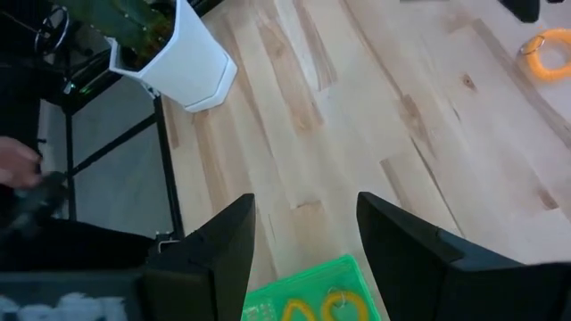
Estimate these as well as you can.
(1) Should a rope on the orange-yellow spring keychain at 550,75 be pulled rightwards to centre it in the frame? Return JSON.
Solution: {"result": "no"}
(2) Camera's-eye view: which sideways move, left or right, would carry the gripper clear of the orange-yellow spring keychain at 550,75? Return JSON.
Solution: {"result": "left"}
